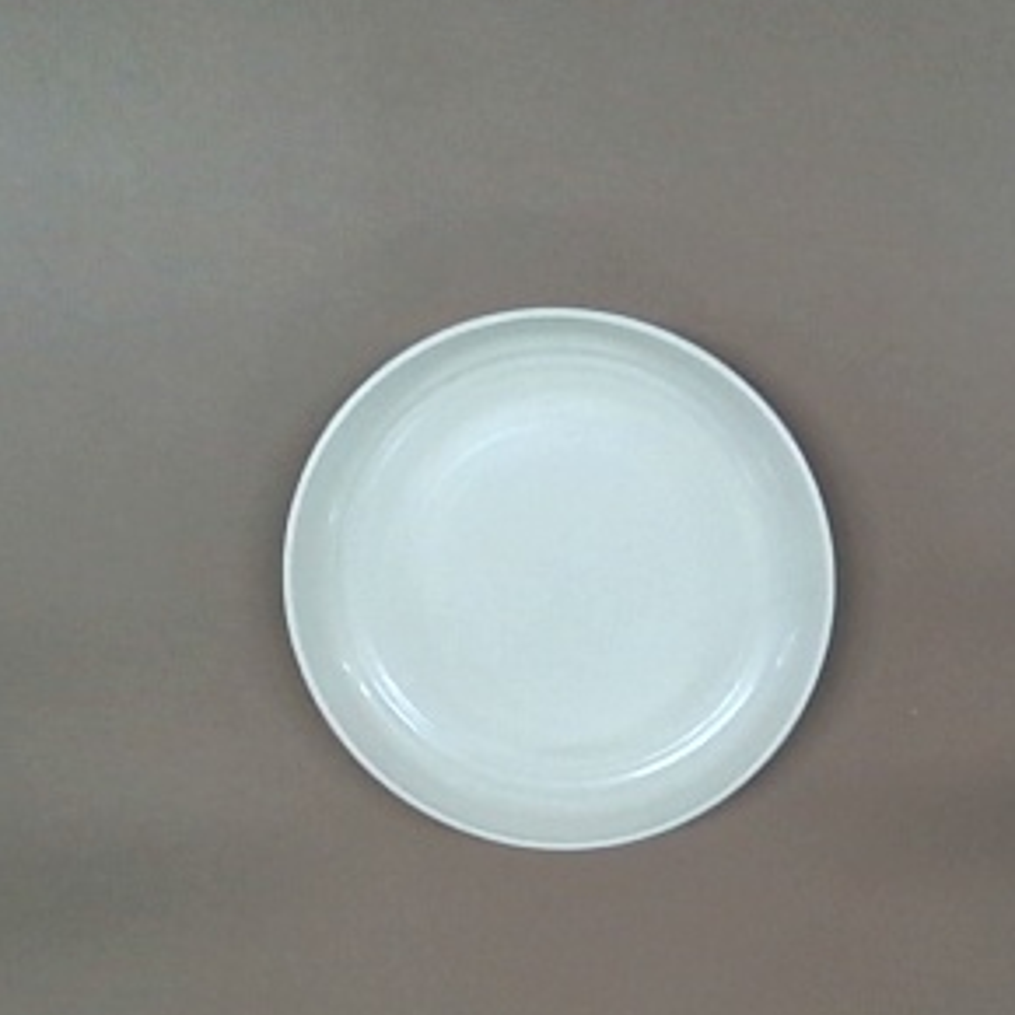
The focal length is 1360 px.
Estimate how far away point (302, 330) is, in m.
0.49
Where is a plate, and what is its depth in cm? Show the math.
Position in the image: (561, 558)
Edges: (285, 579), (831, 579)
Size in the image = 831 - 285 = 546 px
True size ≈ 19.7 cm
Distance from the camera = focal length · true size / size in the image = 1360 · 19.7 / 546 = 49.1 cm
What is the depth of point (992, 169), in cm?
47.1
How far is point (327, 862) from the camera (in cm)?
54.3
